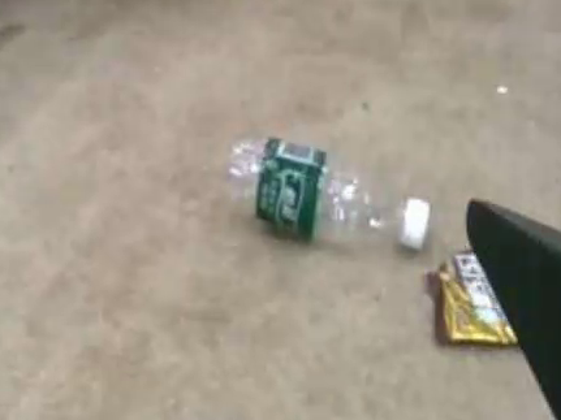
Operator: Give the pixel coordinates of the green label. If it isn't there, say can't see it.
Robot: column 307, row 189
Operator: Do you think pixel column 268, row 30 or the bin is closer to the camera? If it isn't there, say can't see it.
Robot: can't see it
